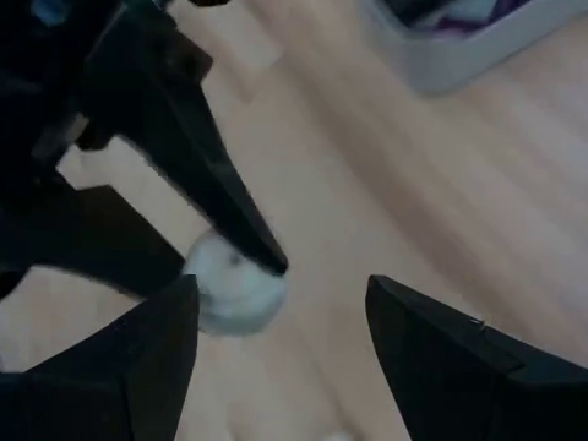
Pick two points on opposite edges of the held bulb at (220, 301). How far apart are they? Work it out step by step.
True size ~ 2.5 cm
Edge pixels: (203, 331), (247, 259)
Size in pixels = sqrt((247 - 203)**2 + (331 - 259)**2) = 84 px
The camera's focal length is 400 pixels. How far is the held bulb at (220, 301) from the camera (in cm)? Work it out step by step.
Distance = focal length * true size / size in pixels = 400 * 2.5 / 84 = 11.9 cm
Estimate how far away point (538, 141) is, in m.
0.297
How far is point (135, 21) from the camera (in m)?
0.103
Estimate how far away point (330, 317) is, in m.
0.320
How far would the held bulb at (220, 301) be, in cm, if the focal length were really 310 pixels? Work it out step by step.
Distance = focal length * true size / size in pixels = 310 * 2.5 / 84 = 9.2 cm
